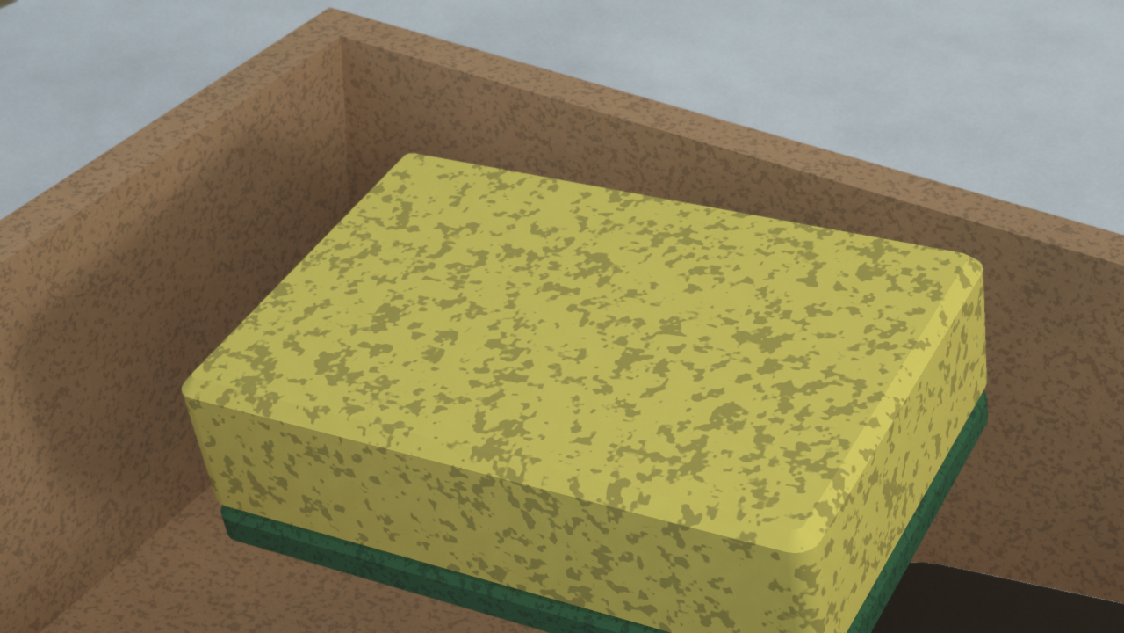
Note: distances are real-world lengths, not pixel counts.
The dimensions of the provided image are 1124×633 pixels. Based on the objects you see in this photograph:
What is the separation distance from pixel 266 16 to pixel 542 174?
0.20 m

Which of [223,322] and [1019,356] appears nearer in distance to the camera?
[1019,356]

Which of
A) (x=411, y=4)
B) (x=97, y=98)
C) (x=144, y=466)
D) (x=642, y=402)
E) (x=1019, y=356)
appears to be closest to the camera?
(x=642, y=402)

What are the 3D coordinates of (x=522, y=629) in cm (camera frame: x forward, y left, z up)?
(36.8, 0.7, -5.3)

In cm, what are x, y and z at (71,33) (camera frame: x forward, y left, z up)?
(55.6, 12.6, 7.3)

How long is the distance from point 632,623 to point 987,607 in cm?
5.4

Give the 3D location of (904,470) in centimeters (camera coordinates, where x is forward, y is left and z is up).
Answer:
(28.4, -4.5, -2.0)

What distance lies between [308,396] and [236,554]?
9.7 cm

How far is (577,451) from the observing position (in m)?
0.28

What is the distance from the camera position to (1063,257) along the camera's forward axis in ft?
1.10

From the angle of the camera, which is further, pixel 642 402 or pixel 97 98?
pixel 97 98

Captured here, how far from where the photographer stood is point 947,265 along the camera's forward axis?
0.975 feet

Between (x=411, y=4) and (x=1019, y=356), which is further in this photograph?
(x=411, y=4)

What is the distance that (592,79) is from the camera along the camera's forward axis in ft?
1.77

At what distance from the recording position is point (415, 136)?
39.5cm

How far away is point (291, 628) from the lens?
0.37 meters

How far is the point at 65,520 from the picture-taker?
14.26 inches

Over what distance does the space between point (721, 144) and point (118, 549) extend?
12.7 cm

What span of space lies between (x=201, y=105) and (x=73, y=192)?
1.33 inches

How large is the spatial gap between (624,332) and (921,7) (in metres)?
0.31

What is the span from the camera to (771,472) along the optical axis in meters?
0.27

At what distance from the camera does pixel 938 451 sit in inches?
11.64

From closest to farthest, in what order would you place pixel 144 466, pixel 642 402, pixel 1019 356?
pixel 642 402 → pixel 1019 356 → pixel 144 466
